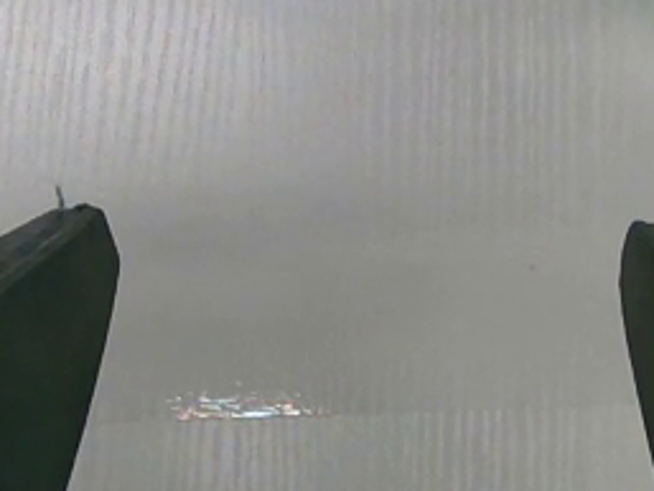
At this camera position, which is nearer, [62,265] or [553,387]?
[62,265]

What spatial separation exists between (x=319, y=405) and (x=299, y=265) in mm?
39

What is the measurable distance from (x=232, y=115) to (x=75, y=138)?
0.137 ft

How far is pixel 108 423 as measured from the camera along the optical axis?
0.28 m

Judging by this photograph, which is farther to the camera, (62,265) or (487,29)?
(487,29)

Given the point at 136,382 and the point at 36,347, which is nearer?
the point at 36,347

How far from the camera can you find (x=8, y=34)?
26.0cm

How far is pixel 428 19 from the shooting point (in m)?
0.28

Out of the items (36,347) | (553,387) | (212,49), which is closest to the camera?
(36,347)

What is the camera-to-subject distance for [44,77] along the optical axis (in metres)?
0.26

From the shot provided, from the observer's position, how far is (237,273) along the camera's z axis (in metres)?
0.28

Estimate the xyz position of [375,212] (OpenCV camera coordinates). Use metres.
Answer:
(0.014, -0.010, 0.283)

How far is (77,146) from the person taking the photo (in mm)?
266

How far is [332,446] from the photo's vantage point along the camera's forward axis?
0.29m

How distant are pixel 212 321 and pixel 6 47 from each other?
0.298 feet

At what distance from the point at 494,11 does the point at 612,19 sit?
38mm

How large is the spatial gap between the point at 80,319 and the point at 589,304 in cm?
19.5

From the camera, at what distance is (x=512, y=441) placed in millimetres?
298

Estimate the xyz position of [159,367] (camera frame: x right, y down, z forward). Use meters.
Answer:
(-0.045, 0.032, 0.276)

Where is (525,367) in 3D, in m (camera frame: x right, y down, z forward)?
(0.059, 0.035, 0.296)

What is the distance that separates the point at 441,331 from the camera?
29.0cm

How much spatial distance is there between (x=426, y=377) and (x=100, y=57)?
12.7 centimetres

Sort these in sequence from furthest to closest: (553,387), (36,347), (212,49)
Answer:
1. (553,387)
2. (212,49)
3. (36,347)
